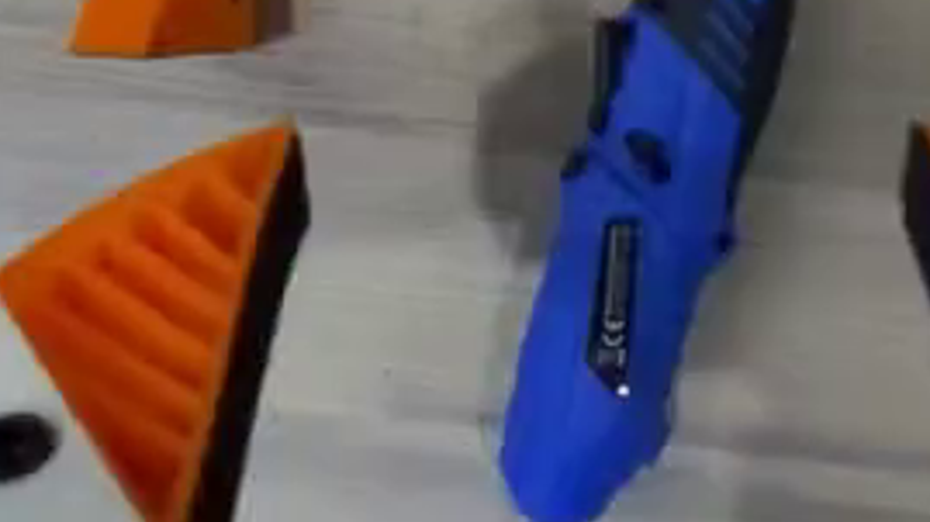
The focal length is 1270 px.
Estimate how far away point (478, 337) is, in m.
0.402
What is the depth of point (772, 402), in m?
0.402
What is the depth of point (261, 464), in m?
0.406
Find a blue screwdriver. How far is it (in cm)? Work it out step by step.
Pixel: (693, 46)
Edge pixels: (560, 202), (731, 245)
Span in pixels = √((731 − 560)² + (245 − 202)²) = 176 px
Actual span ≈ 5.1 cm
Depth = focal length × actual span ÷ span in pixels = 1270 × 5.1 ÷ 176 = 36.8 cm
